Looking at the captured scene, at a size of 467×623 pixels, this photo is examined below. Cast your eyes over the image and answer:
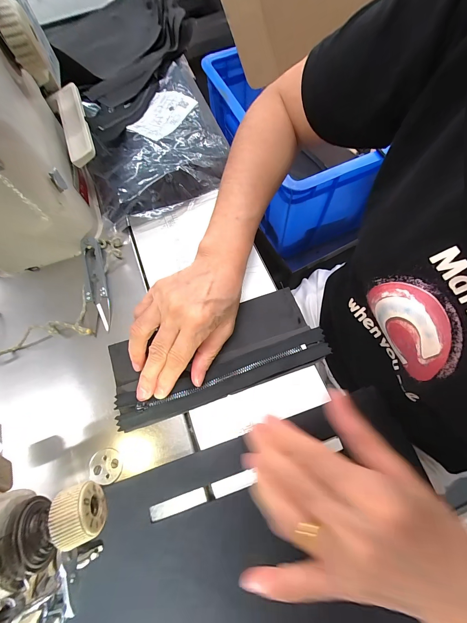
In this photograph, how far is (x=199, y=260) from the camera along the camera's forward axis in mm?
249

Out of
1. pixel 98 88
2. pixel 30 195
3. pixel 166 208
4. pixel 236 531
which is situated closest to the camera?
pixel 236 531

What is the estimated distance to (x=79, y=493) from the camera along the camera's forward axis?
101 millimetres

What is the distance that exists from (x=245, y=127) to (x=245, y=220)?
10.2cm

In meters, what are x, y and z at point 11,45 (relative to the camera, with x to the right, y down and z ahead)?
(-0.167, -0.200, 0.203)

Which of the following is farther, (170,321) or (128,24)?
(128,24)

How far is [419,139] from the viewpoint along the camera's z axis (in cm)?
19.5

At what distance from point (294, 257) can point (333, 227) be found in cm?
9.9

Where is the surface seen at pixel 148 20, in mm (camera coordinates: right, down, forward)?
(-119, -406, 376)

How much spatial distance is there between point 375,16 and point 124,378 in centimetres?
34.7

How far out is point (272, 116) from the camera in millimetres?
270

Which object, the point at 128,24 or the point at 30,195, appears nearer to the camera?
the point at 30,195

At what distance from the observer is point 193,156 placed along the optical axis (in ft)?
1.007

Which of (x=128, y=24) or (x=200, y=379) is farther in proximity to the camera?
(x=128, y=24)

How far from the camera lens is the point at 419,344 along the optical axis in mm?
202

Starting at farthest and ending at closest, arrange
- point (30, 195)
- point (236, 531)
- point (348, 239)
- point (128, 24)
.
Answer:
1. point (348, 239)
2. point (128, 24)
3. point (30, 195)
4. point (236, 531)

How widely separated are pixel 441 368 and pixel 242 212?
8.07 inches

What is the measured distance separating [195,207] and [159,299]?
0.145 m

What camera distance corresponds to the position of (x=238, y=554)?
0.198 metres

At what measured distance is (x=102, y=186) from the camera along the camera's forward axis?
11.64 inches

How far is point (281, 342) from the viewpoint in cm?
24.8

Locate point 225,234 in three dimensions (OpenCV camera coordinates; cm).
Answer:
(-0.8, -7.2, 25.1)

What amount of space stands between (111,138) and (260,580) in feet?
1.283
